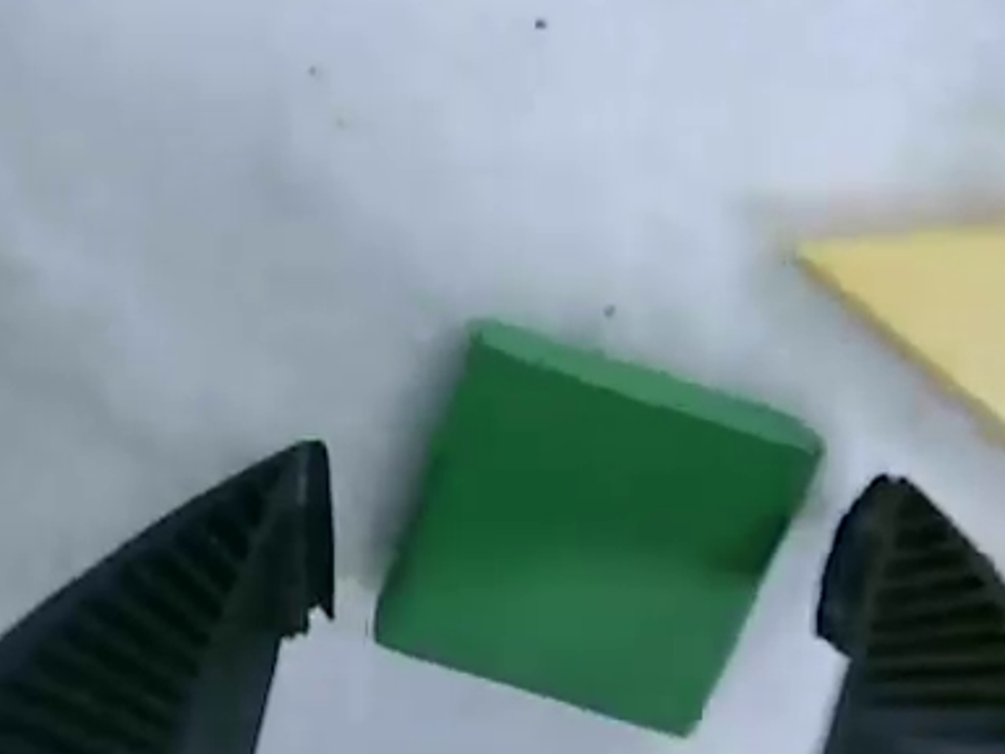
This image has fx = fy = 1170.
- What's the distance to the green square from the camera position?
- 11.7 cm
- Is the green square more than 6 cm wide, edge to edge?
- no
